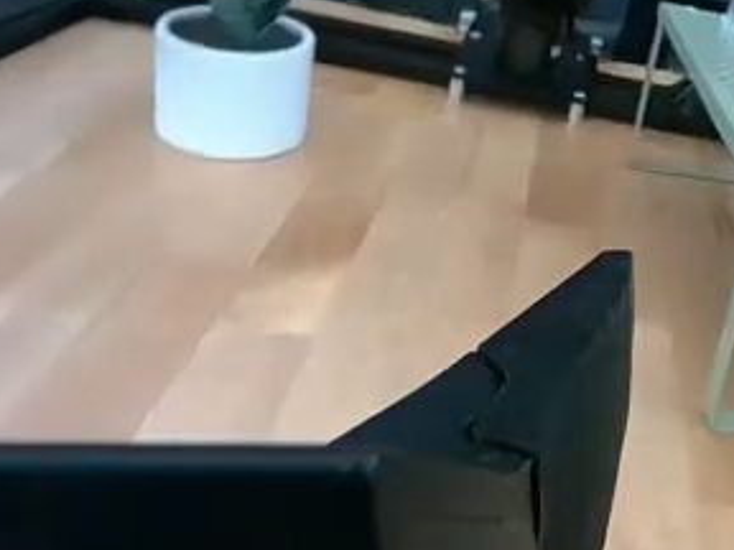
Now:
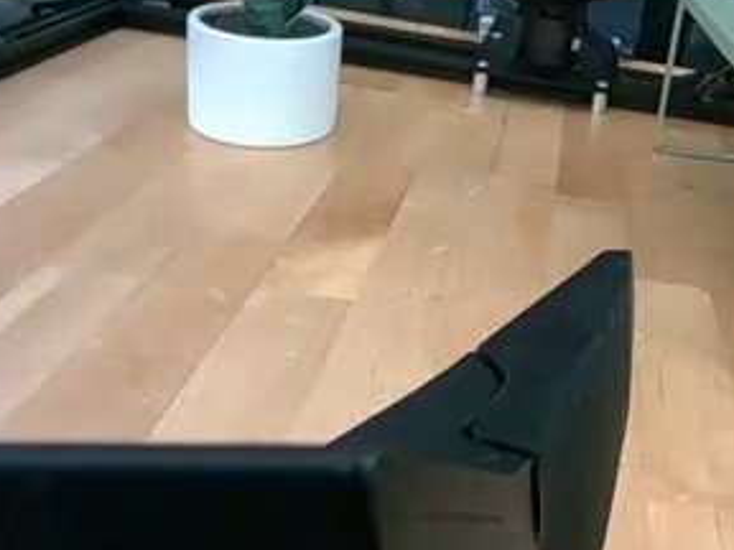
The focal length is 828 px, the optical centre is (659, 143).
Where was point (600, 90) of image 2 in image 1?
[577, 100]
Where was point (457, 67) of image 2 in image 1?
[434, 70]
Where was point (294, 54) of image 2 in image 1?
[264, 68]
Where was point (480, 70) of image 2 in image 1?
[457, 75]
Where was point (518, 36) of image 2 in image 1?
[497, 41]
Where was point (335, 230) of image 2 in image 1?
[299, 256]
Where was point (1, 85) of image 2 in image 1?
out of view
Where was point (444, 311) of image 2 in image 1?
[404, 350]
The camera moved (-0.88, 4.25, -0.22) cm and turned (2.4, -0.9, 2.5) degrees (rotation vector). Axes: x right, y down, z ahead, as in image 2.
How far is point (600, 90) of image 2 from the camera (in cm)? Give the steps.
In image 1: (577, 100)
Lens distortion: small
Without the rotation = (577, 100) rotated by (-2.4, 0.9, -2.5) degrees = (589, 138)
Parallax in y = 138 - 90 = 48 px
Pixels from centre = 138 - 143 = -5 px
Depth = (focal length * move down - pixels from centre * move ahead) / parallax = (828 * 4.25 - (-5) * (-0.22)) / 48 = (3519 - 1.1) / 48 = 3517.9 / 48 = 73.3 cm
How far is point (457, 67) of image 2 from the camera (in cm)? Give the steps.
In image 1: (434, 70)
Lens distortion: small
Without the rotation = (434, 70) rotated by (-2.4, 0.9, -2.5) degrees = (446, 115)
Parallax in y = 115 - 67 = 48 px
Pixels from centre = 115 - 143 = -28 px
Depth = (focal length * move down - pixels from centre * move ahead) / parallax = (828 * 4.25 - (-28) * (-0.22)) / 48 = (3519 - 6.16) / 48 = 3512.84 / 48 = 73.2 cm
